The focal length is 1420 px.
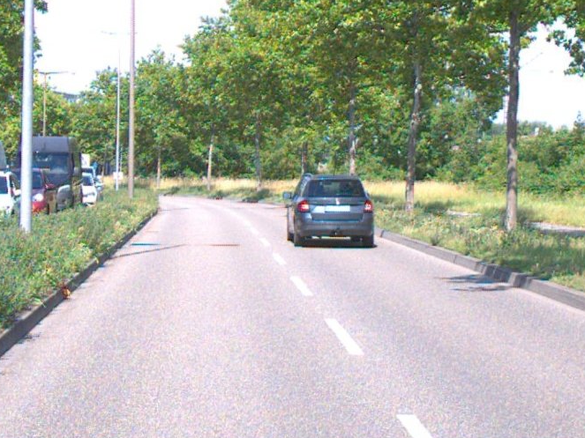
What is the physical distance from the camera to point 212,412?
9407 mm

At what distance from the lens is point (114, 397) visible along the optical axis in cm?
1004

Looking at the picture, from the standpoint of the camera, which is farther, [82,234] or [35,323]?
[82,234]

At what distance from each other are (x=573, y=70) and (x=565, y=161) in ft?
144

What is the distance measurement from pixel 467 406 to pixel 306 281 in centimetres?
1105

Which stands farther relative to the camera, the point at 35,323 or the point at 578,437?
the point at 35,323

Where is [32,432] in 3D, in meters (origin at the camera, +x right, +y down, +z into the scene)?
(-1.59, 1.24, 8.67)

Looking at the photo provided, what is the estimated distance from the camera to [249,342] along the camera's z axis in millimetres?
13362

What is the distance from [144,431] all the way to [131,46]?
4789cm

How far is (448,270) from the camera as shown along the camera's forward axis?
77.1ft

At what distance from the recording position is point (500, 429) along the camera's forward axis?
889 cm

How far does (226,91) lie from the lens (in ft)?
251

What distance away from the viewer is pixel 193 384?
10.6 m

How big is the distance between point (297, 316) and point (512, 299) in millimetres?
3596

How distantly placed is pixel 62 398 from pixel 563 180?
57.8 meters

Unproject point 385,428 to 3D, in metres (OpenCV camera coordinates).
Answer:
(0.57, 1.24, 8.90)

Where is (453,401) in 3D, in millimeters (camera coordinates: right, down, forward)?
(1127, 1214, 10063)

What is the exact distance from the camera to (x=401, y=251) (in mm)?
29193

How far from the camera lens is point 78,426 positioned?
884 cm

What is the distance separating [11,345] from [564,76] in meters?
17.9

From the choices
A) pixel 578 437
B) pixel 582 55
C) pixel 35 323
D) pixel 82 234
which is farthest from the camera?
pixel 582 55

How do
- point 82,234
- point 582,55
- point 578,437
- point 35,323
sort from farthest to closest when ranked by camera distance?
point 582,55 → point 82,234 → point 35,323 → point 578,437
